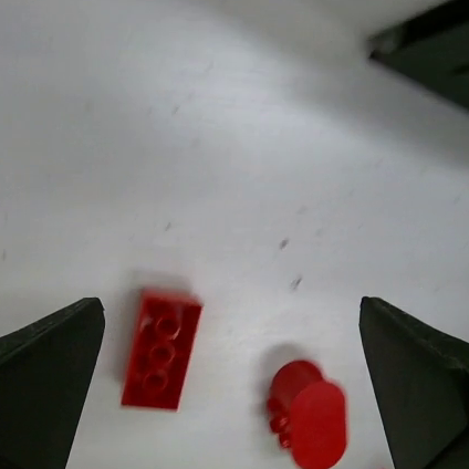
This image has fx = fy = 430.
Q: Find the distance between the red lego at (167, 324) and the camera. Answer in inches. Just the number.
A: 9.2
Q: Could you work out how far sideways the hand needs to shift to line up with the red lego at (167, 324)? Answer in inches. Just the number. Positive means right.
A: -1.4
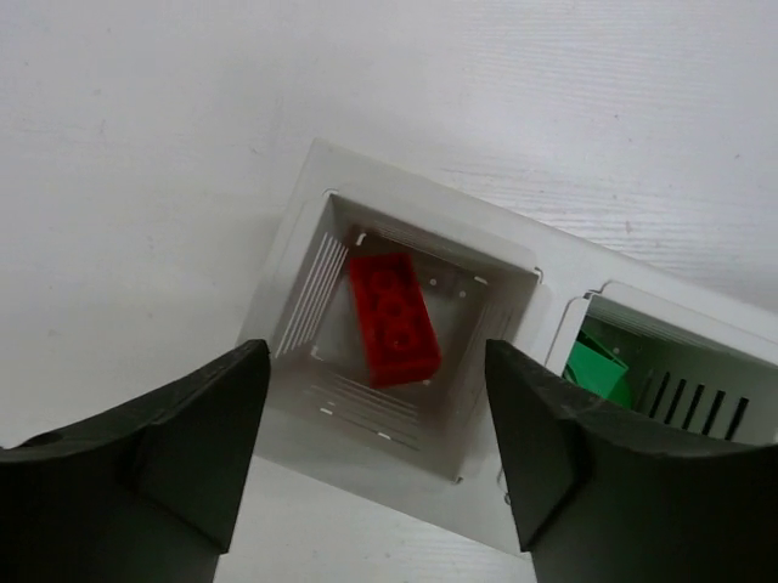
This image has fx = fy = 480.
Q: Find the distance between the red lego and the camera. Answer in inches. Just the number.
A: 8.4
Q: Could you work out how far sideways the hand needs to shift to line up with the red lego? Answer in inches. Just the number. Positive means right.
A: 0.3
